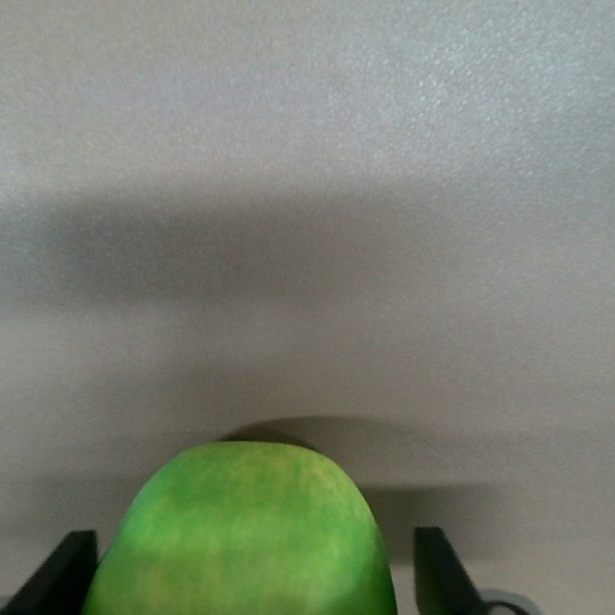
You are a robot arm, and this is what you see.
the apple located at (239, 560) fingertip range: 2.2 in
